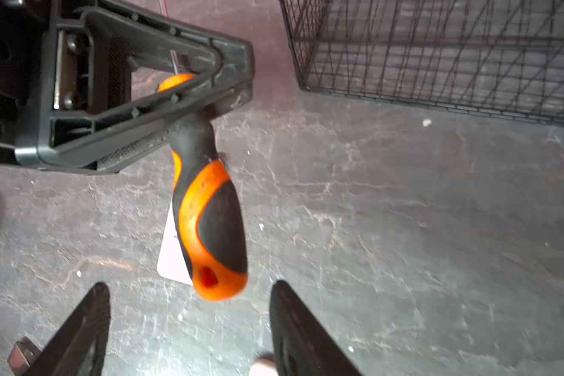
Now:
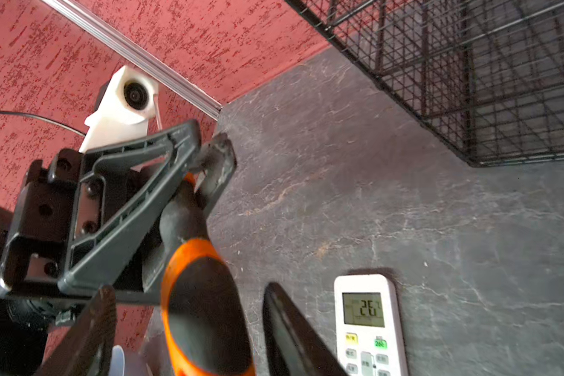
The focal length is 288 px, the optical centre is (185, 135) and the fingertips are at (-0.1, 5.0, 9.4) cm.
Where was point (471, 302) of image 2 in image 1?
[267, 180]
